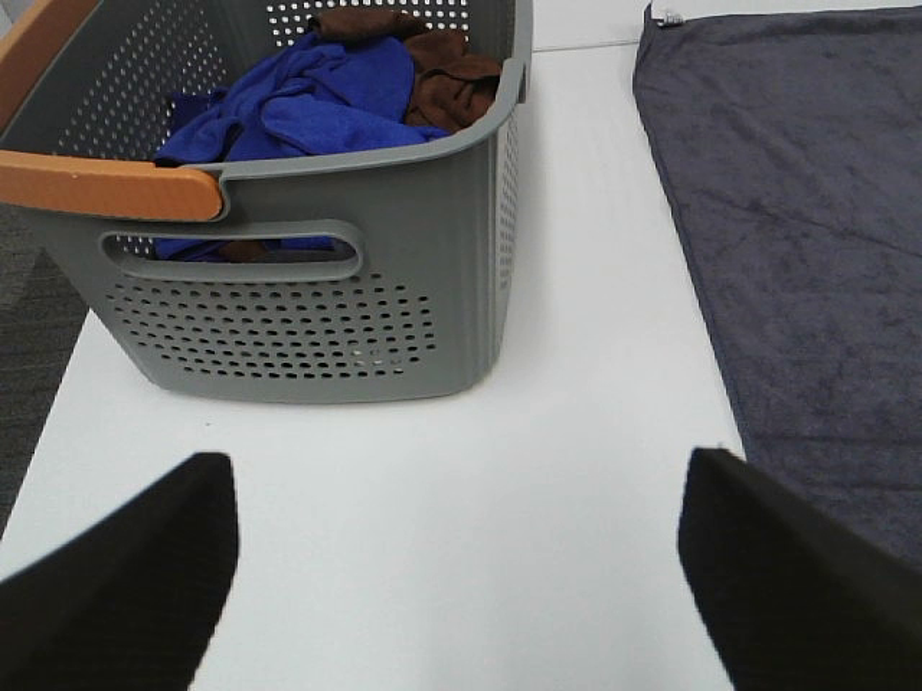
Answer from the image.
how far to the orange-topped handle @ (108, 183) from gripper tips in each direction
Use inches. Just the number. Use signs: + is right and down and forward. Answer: -5.5, -0.7, 7.5
